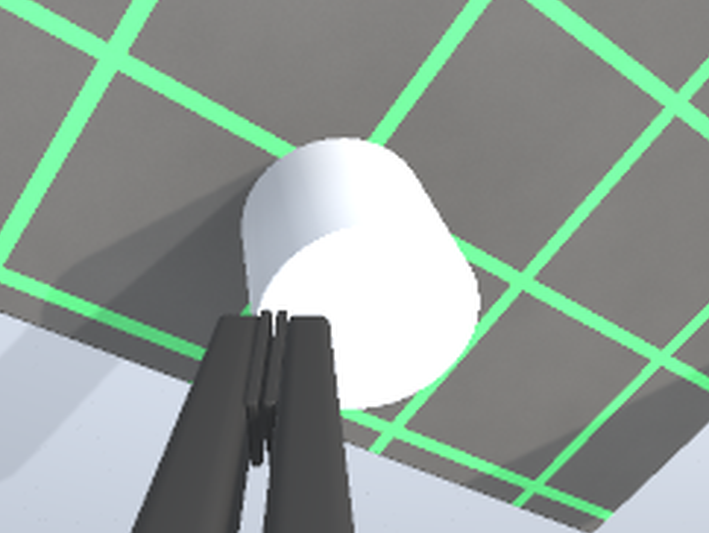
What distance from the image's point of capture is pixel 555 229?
0.612 feet

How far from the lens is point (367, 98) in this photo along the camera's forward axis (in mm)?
156

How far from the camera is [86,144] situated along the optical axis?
0.150 m

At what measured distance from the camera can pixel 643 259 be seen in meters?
0.198

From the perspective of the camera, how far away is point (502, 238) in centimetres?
18.5
